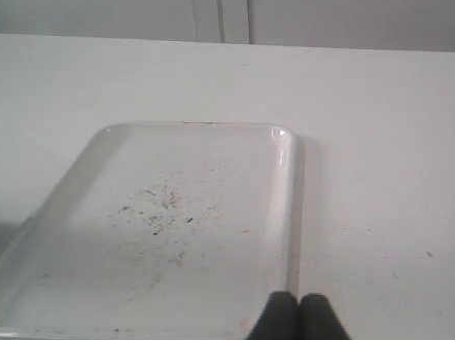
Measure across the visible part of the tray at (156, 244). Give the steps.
Real size ≈ 19.6 cm
Edge pixels: (23, 228), (288, 236)
Size in the image = sqrt((288 - 23)^2 + (236 - 228)^2) = 265 px
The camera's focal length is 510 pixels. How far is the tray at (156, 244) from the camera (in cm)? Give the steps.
Distance = focal length * real size / size in the image = 510 * 19.6 / 265 = 37.7 cm
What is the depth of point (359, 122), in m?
0.530
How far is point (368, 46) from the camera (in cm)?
115.8
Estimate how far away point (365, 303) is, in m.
0.330
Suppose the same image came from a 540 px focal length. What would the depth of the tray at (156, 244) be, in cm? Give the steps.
Distance = focal length * real size / size in the image = 540 * 19.6 / 265 = 39.9 cm
